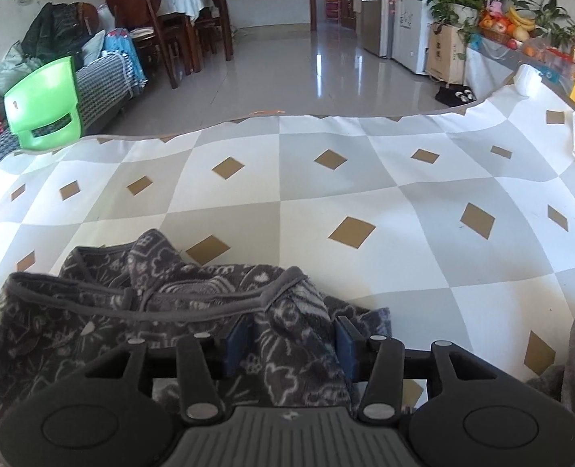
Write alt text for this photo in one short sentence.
A dark grey patterned fabric item lies on a checked surface in front of a black gripper.
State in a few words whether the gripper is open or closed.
Open
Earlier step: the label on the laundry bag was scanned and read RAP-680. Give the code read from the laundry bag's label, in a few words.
RAP-680
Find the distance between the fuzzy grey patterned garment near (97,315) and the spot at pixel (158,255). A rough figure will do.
Roughly 9 cm in a straight line.
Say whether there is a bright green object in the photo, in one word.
Yes
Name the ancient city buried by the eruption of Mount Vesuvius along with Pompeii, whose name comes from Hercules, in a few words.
Herculaneum
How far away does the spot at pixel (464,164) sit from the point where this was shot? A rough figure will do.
43 cm, roughly.
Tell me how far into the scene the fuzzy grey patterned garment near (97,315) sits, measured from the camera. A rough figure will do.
22 cm.
